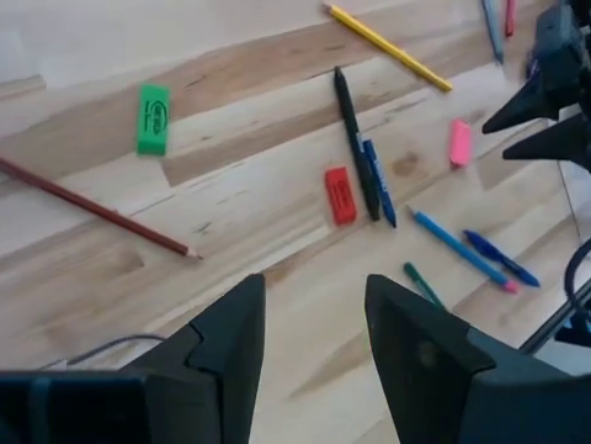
Which way, right or left, would the green eraser travel in the picture if someone kicked it straight away from the black pen at (341,88)?
[A] left [B] right
A
From the camera's angle, does the black pen at (341,88) head right if it's pushed away from the dark pen at (486,250)?
[A] no [B] yes
A
In Hebrew reading order, which of the dark pen at (486,250) or the green eraser would be read last?
[A] the green eraser [B] the dark pen
A
Suppose a cable pulls the green eraser and the dark pen at (486,250) toward the lens at the same speed. Does the dark pen at (486,250) arrive first?
[A] yes [B] no
B
